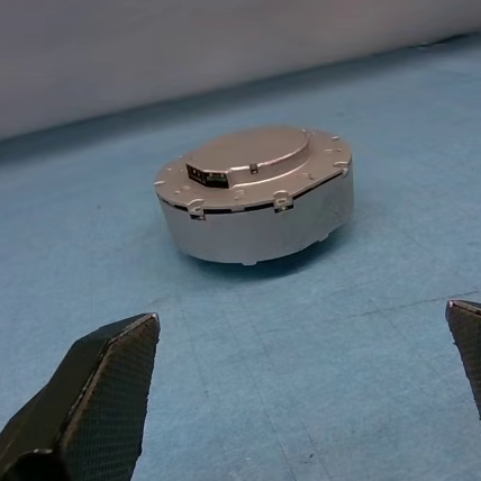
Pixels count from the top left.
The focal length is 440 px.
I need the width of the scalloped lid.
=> 8.7 cm
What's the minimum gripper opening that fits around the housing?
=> 8.8 cm
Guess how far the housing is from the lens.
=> 18.5 cm
